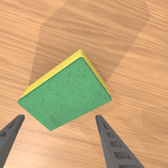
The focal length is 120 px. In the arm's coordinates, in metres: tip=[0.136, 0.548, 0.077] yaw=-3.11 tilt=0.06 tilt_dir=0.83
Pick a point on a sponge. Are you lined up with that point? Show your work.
Sponge: at (65, 92)
Going straight down, the gripper lands at: (62, 100)
Offset right in the image ≈ 0.003 m
Offset up in the image ≈ 0.010 m
Image right, in the arm's axes = (cos(yaw), sin(yaw)) = (cos(-3.11), sin(-3.11)) = (-1.000, -0.032)
Image up, in the arm's axes = (-sin(yaw), cos(yaw)) = (0.032, -1.000)
Move = offset right * image right + offset up * image up = 0.003 * (-1.000, -0.032) + 0.010 * (0.032, -1.000) = (-0.003, -0.010) m
Target = tip + move = (0.136, 0.548) + (-0.003, -0.010) = (0.133, 0.538) m
Length of the move = sqrt((-0.003)^2 + (-0.010)^2) = 0.010 m
Lined up (within 0.02 m)? 0.010 < 0.02, so yes
